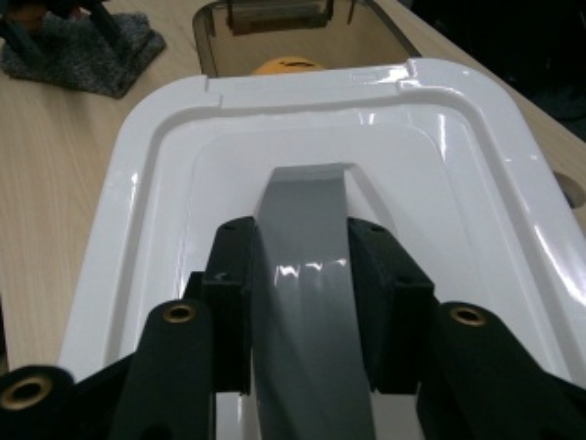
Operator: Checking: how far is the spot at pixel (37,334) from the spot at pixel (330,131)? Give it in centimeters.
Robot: 26.8 centimeters
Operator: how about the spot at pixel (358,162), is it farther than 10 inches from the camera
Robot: no
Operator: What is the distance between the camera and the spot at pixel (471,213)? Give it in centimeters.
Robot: 14.6 centimeters
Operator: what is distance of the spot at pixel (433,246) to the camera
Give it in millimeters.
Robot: 138 millimeters
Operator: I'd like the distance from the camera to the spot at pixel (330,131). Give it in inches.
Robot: 6.8 inches
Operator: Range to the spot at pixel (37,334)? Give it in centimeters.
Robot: 28.5 centimeters
